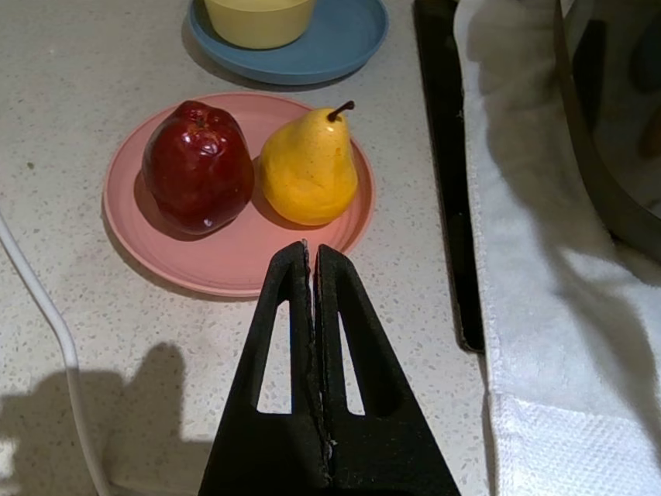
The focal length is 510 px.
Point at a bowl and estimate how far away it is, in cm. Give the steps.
Pixel: (259, 23)
Edges: (211, 24), (308, 24)
Apparent size = 308 - 211 = 97 px
Physical size: about 9.2 cm
Depth = focal length * physical size / apparent size = 510 * 9.2 / 97 = 48.4 cm
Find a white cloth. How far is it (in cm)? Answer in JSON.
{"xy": [617, 335], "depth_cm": 32.1}
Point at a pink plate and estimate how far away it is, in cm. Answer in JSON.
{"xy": [215, 263], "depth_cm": 34.5}
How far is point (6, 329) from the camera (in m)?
0.317
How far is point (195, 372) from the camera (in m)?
0.305
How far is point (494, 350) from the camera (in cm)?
31.1
